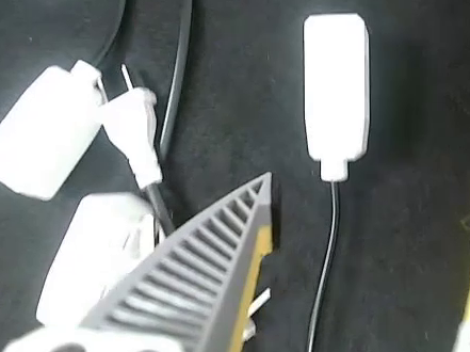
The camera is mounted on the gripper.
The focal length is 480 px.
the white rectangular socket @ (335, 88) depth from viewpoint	7 in
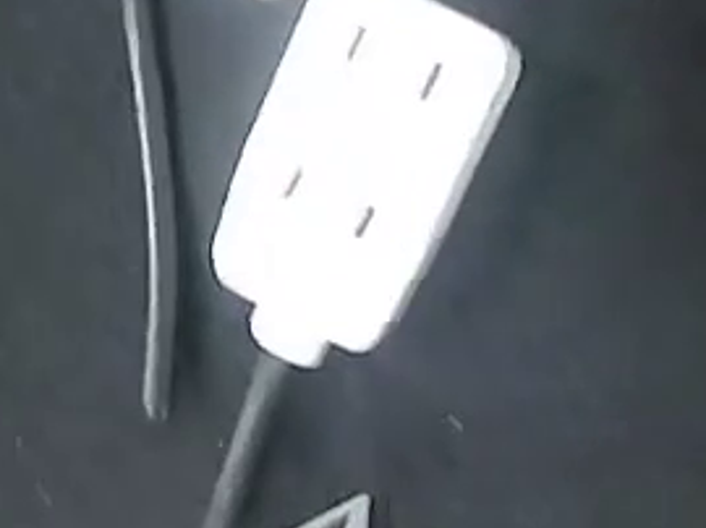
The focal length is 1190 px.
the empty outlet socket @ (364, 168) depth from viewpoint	6 in
